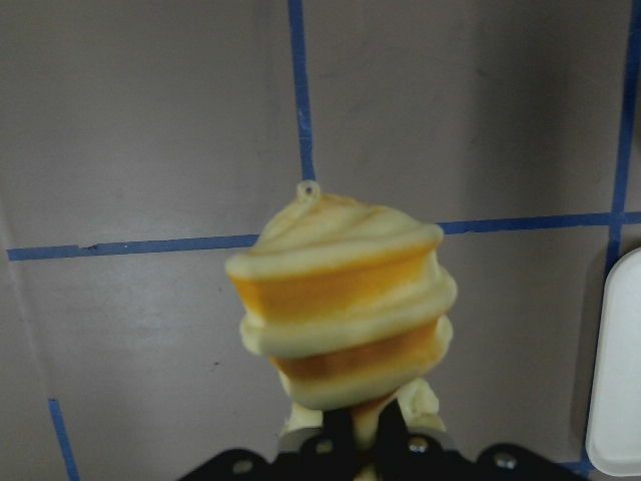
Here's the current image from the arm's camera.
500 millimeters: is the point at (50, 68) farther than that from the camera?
Nope

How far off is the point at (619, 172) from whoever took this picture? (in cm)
35.3

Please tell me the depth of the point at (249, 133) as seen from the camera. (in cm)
34.6

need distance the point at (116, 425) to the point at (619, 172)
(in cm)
47.7

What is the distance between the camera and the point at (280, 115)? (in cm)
34.2

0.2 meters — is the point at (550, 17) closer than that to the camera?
Nope

